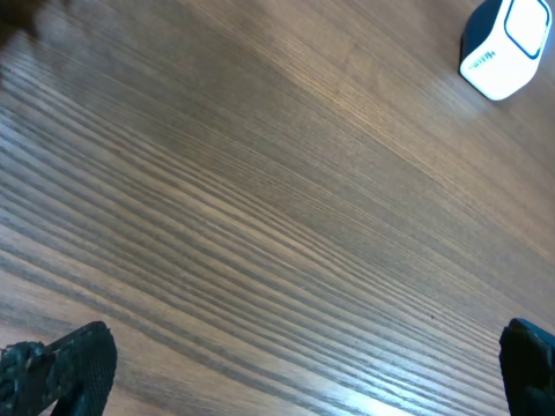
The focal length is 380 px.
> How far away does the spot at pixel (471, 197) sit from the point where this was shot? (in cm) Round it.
40
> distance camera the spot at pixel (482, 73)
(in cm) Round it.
46
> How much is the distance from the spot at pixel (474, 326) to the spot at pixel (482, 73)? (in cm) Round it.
32
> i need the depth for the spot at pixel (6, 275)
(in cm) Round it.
19
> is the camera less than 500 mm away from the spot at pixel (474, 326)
Yes
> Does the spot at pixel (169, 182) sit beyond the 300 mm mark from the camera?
No
